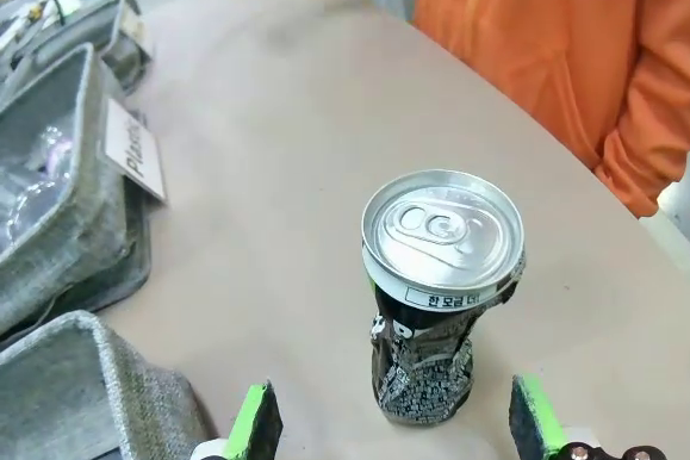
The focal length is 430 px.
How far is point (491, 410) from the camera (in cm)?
23.0
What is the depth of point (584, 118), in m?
0.396
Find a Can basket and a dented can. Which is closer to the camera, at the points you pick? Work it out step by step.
Can basket: pixel (80, 393), depth ≈ 22.4 cm
Dented can: pixel (443, 231), depth ≈ 14.0 cm
Depths: 14.0 < 22.4
Closer to the camera: dented can
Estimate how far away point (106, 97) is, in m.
0.328
